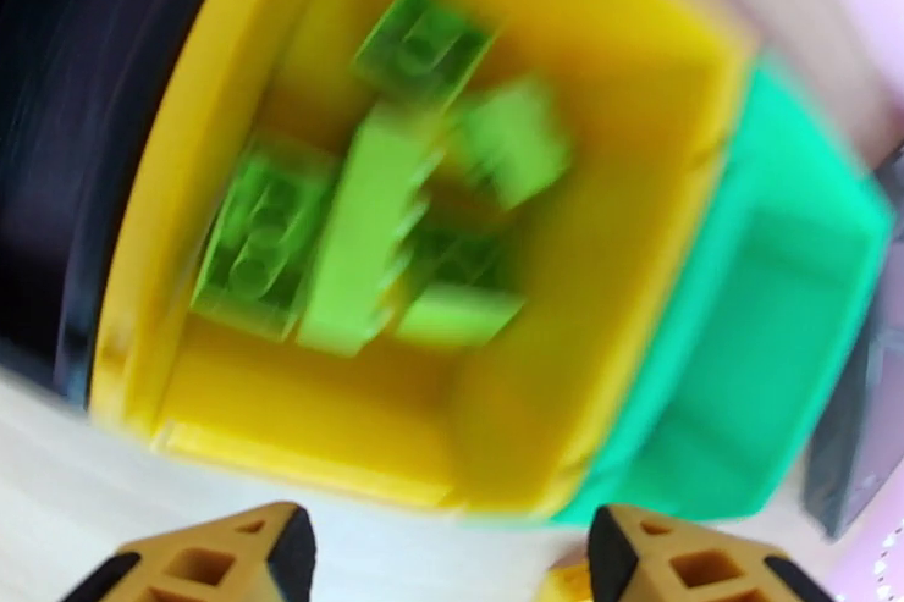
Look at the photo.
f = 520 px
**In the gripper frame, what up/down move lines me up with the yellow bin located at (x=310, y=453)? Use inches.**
The TCP, moving up or down in the end effector's frame to center on the yellow bin located at (x=310, y=453), needs to go 1.2 in down.

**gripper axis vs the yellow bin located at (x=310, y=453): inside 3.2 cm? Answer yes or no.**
no

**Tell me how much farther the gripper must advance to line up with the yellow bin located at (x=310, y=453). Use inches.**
Moving straight along its axis, the tool tip reaches the level of the yellow bin located at (x=310, y=453) after 1.9 in.

